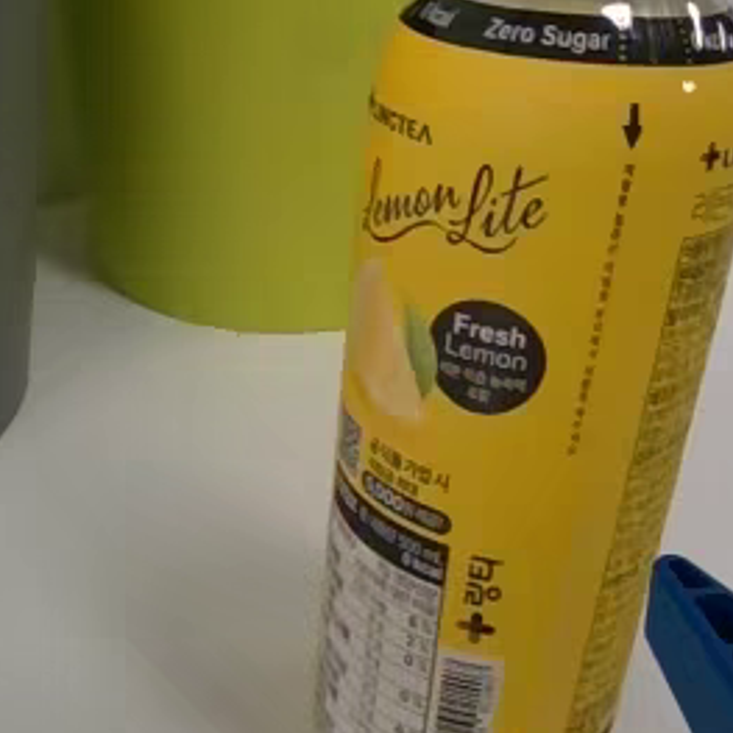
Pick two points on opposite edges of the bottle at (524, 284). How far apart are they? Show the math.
True span ~ 5.8 cm
Edges: (356, 269), (716, 303)
Span in the image = sqrt((716 - 356)**2 + (303 - 269)**2) = 362 px
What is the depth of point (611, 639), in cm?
20.1
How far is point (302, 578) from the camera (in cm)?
29.4
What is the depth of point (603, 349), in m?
0.167
